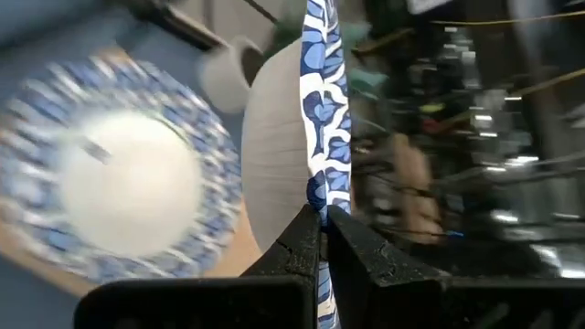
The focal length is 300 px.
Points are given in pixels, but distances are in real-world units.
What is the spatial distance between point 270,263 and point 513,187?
10.635 ft

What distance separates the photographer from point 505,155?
2.688 meters

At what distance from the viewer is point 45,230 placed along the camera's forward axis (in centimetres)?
21.4

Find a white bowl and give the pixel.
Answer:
(284, 155)

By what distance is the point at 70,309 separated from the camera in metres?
0.252

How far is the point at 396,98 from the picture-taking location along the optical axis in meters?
3.138

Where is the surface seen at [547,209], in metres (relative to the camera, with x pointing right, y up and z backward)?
(2.173, -0.359, -2.523)

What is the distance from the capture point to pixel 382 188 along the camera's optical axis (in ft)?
8.077

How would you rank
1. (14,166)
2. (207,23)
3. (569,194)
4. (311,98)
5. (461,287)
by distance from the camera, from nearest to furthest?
(461,287), (311,98), (14,166), (207,23), (569,194)

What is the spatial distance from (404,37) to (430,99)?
751mm

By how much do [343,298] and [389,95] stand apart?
334.9 cm

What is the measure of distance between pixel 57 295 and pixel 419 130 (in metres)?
3.167

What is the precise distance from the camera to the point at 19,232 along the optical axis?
20.6 cm

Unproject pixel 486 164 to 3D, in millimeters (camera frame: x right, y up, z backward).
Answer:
(1787, 38, -2737)

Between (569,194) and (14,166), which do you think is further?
(569,194)

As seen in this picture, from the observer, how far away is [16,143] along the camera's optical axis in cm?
20.1

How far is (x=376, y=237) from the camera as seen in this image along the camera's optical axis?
0.078 m

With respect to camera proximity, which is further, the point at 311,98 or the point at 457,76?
the point at 457,76
